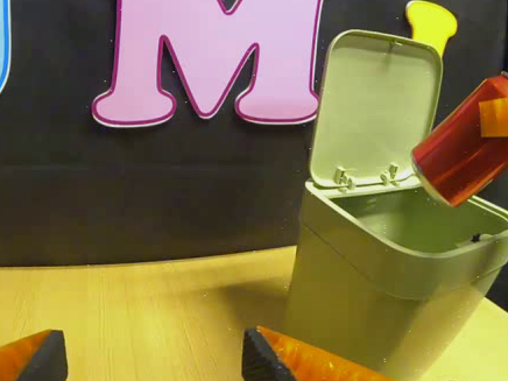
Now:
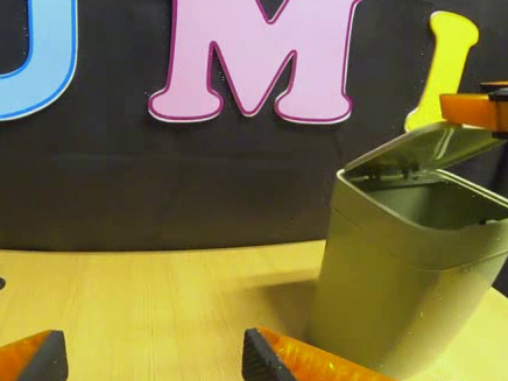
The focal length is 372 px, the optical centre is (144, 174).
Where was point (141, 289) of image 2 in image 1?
[96, 307]
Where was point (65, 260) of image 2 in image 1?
[16, 276]
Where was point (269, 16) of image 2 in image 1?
[227, 7]
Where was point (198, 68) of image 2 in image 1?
[147, 66]
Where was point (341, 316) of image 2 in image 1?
[313, 340]
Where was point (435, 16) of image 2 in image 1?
[411, 6]
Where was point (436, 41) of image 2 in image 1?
[412, 32]
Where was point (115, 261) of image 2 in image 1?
[68, 276]
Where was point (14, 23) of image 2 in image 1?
out of view
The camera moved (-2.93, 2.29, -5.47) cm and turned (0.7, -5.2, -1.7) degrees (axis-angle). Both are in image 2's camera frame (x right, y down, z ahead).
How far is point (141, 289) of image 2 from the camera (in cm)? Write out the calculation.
In image 1: (96, 307)
Lens distortion: too large to triangulate
Depth ≈ 62.5 cm
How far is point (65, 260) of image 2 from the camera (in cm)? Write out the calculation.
In image 1: (16, 276)
Lens distortion: too large to triangulate
Depth ≈ 71.8 cm
